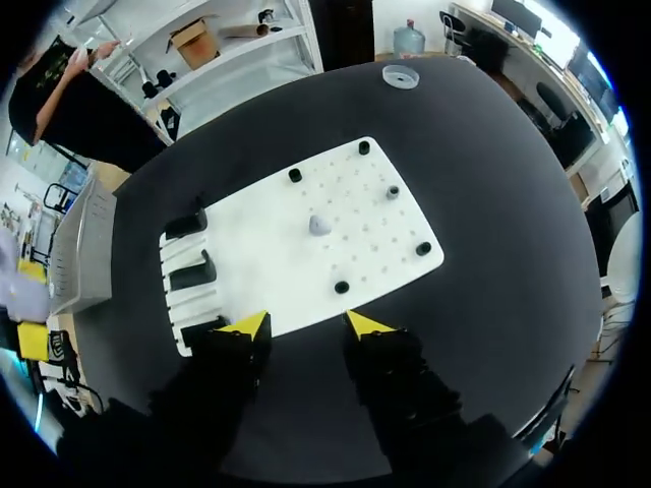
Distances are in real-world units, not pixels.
The vector from point [217, 86] to point [303, 59] has a length of 74.6 cm.
The vector from point [188, 239] to point [320, 252] has a length of 15.8 cm.
The vector from point [396, 231] to point [218, 83] has a length of 190.7 cm.
When point [320, 252] and point [303, 59] are compared by distance to the camera, the closer is point [320, 252].
Of point [415, 275] and point [218, 83], the one sitting further away is point [218, 83].
In this photo, of point [188, 239] and point [396, 231], the more distant one is point [188, 239].
Point [217, 86] has a depth from the camera of 134.1 cm.
